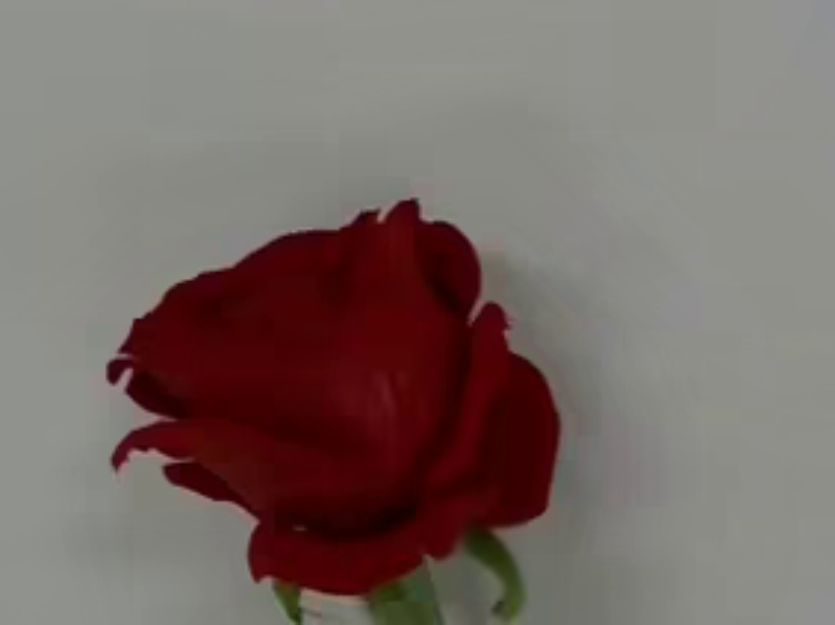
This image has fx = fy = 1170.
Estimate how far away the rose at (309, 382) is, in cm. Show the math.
Actual span ≈ 7.2 cm
Endpoints: (248, 254), (403, 575)
Span in the image = √((403 − 248)² + (575 − 254)²) = 356 px
Depth = focal length × actual span ÷ span in the image = 1170 × 7.2 ÷ 356 = 23.7 cm
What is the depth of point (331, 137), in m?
0.285
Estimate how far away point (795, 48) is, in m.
0.265
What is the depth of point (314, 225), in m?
0.284
